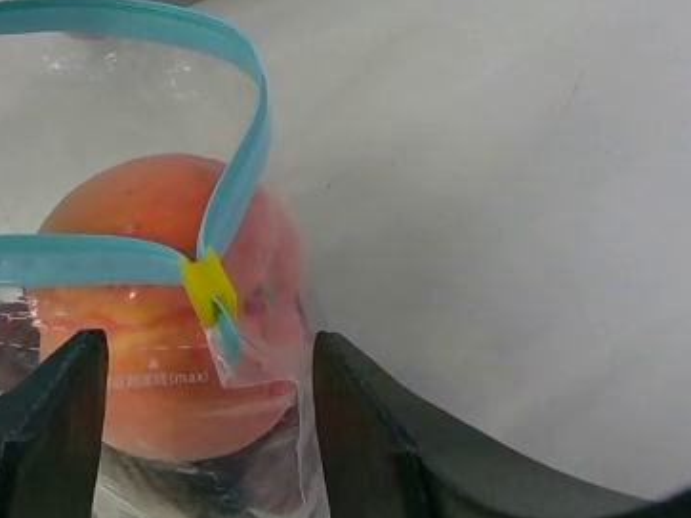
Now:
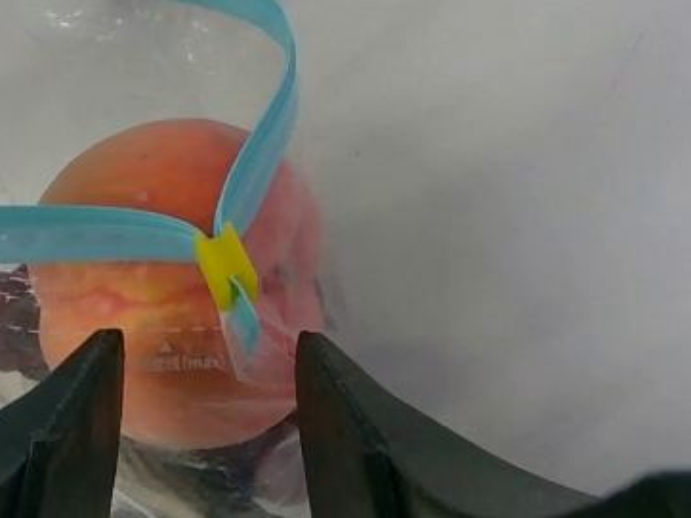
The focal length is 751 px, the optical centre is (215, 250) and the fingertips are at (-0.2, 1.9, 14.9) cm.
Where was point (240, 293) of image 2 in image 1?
[222, 312]
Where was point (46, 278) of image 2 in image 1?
[46, 300]
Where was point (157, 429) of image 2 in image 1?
[149, 439]
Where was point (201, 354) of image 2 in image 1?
[187, 370]
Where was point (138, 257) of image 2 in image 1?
[128, 281]
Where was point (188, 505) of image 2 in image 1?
[182, 511]
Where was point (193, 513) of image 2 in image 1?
out of view
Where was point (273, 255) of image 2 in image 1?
[253, 277]
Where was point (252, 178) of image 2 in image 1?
[230, 206]
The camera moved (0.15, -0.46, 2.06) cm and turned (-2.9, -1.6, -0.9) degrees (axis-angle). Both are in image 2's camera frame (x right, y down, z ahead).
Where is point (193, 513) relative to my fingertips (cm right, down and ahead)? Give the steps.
Match in image 1: out of view, so can't triangulate
Estimated depth ≈ 19.2 cm
Right of the camera = (x - centre x) · depth / focal length = (193 - 215) · 19.2 / 751 = -0.6 cm
Down from the camera = (y - centre y) · depth / focal length = (513 - 250) · 19.2 / 751 = 6.7 cm
Offset = (right, down, depth) - fingertips = (-0.6, 6.7, 19.2) - (-0.2, 1.9, 14.9) = (-0.4, 4.8, 4.3) cm
Would the fingertips close on that exact spot? no
